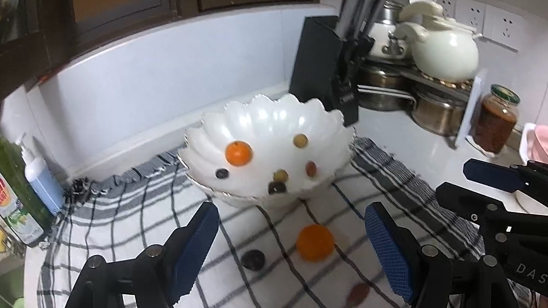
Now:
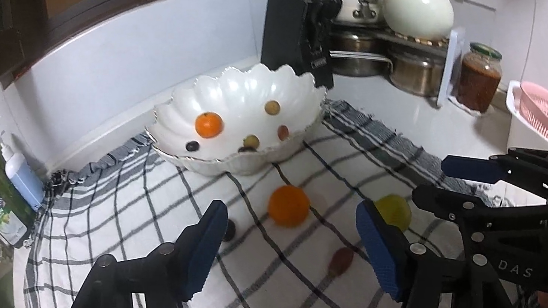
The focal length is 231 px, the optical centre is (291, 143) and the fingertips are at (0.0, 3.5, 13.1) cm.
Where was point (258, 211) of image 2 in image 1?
[286, 245]
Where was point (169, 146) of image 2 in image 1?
[199, 171]
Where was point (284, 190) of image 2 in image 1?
[312, 228]
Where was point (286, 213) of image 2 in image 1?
[313, 250]
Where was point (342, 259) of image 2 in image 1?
[359, 293]
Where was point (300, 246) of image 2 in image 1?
[322, 279]
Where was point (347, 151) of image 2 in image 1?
[370, 191]
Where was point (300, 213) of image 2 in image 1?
[324, 249]
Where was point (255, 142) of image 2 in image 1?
[284, 176]
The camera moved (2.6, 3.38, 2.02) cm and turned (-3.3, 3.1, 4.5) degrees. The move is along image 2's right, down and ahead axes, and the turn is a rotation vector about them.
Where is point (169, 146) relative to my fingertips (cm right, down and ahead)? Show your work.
Match in image 1: (199, 171)
Lens distortion: too large to triangulate
Depth ≈ 31.6 cm
Right of the camera ≈ -18.5 cm
Down from the camera ≈ 0.4 cm
From the fingertips = (right, down, depth) − fingertips = (-18.5, 0.4, 31.6) − (0.0, 3.5, 13.1) = (-18.5, -3.1, 18.5) cm
Would closing now pinch that exact spot? no
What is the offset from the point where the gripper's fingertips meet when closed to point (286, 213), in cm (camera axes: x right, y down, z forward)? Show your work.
Match in image 1: (313, 250)
Lens distortion: too large to triangulate
Depth ≈ 22.9 cm
Right of the camera ≈ -0.6 cm
Down from the camera ≈ 7.2 cm
From the fingertips = (right, down, depth) − fingertips = (-0.6, 7.2, 22.9) − (0.0, 3.5, 13.1) = (-0.6, 3.7, 9.8) cm
Would closing now pinch that exact spot? no
